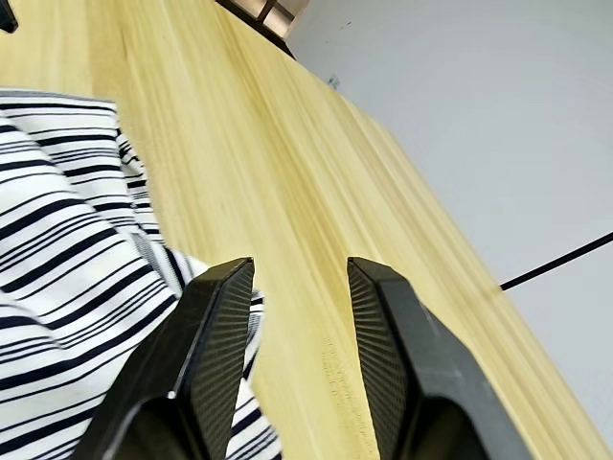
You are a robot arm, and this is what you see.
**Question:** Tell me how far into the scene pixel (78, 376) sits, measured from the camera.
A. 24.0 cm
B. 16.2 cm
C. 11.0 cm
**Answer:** C.

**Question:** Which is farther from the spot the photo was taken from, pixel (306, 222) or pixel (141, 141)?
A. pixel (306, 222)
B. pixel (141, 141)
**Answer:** A.

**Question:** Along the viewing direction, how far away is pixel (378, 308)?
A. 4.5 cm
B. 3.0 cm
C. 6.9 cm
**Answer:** C.

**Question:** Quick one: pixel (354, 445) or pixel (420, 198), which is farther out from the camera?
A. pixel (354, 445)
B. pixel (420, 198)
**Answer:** B.

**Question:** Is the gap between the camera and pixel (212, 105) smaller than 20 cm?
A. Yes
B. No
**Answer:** B.

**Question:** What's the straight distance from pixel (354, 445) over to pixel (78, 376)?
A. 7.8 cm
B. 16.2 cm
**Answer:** B.

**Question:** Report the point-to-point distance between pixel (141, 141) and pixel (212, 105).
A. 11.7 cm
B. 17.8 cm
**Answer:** A.

